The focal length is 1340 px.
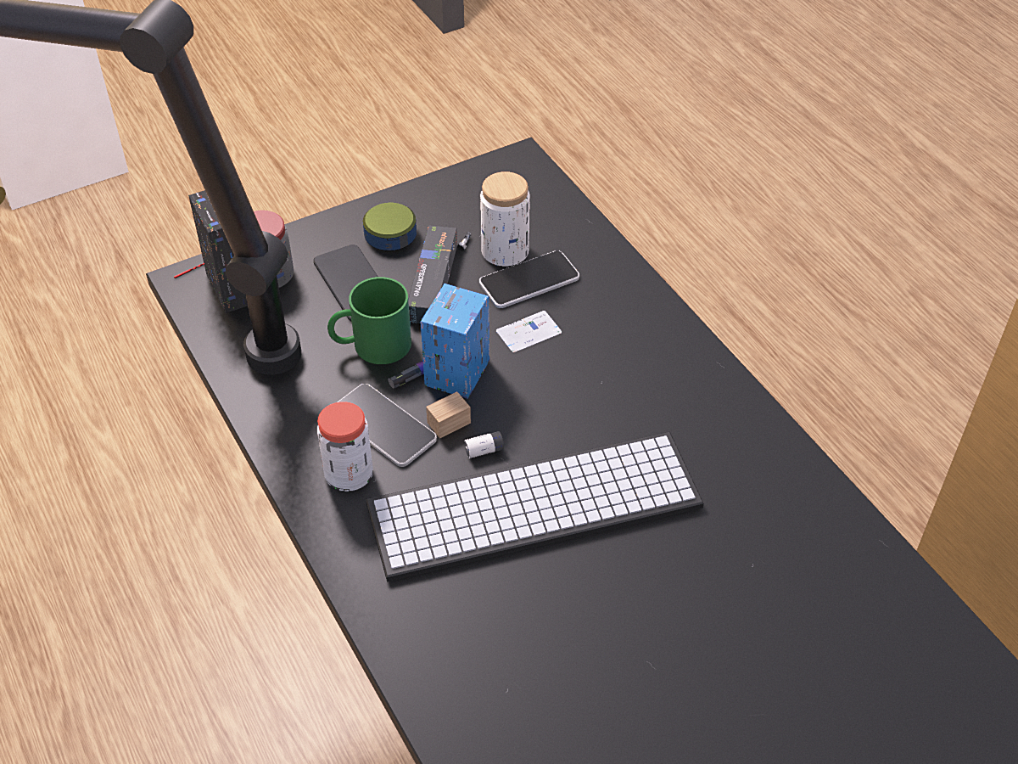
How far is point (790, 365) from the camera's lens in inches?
126.45

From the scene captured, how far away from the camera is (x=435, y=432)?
1883 mm

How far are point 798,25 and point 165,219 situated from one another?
203.8 cm

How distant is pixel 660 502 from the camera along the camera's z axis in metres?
1.784

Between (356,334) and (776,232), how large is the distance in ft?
6.112

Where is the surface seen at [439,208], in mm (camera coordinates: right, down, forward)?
(-116, -286, 2207)

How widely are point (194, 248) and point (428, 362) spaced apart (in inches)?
69.32

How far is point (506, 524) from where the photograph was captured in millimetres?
1759

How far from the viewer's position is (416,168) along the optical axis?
3704 millimetres

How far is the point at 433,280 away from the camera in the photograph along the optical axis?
2.041 meters

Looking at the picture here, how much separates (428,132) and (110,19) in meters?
2.244

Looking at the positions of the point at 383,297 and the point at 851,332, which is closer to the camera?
the point at 383,297

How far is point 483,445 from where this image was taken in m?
1.841

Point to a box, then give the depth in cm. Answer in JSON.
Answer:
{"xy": [432, 269], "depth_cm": 205.7}

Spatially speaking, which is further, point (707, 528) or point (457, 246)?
point (457, 246)

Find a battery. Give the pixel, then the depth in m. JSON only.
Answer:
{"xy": [483, 444], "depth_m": 1.841}

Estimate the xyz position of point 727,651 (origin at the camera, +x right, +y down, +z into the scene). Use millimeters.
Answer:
(270, 333, 1652)

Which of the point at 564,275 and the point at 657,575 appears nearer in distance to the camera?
the point at 657,575

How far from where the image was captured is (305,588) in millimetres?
2786
